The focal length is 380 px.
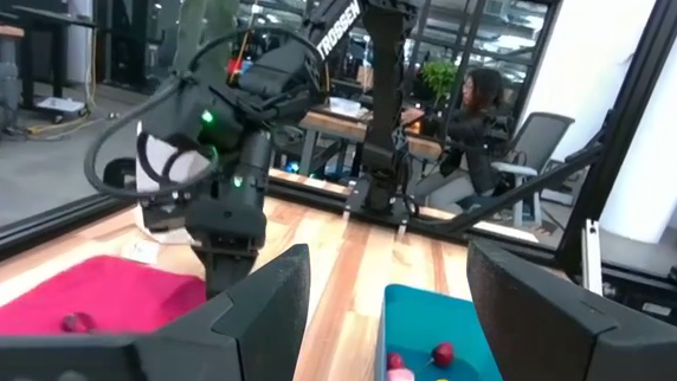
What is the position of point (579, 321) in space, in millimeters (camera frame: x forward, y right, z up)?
(60, 39, -21)

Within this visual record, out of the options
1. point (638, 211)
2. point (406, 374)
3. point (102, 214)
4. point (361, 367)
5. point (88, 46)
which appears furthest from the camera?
point (88, 46)

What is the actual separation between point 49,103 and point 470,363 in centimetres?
430.5

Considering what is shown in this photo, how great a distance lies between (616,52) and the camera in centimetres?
370.2

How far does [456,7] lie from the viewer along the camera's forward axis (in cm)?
397.0

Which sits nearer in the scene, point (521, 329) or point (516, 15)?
point (521, 329)

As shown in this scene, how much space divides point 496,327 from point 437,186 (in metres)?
2.04

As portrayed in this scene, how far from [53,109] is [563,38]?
5049 millimetres

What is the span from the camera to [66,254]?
1.457ft

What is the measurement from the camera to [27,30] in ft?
10.68

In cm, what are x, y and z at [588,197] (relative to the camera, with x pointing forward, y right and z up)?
(65.9, 44.4, -1.2)

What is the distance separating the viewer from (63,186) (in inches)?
96.38

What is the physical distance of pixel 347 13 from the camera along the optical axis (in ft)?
1.51

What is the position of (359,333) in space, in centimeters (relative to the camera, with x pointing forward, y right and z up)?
(42.2, 2.3, -15.8)

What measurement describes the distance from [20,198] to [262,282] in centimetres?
275.2

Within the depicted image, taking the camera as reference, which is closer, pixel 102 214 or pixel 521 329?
pixel 521 329

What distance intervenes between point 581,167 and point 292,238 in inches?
20.30

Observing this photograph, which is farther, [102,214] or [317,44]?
[102,214]

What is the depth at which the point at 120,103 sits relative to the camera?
14.446ft

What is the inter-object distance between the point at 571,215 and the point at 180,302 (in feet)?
2.17

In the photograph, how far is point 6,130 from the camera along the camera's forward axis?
3.03m

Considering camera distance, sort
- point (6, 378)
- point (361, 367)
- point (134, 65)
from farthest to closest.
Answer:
point (134, 65) → point (361, 367) → point (6, 378)

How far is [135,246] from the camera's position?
0.49 metres
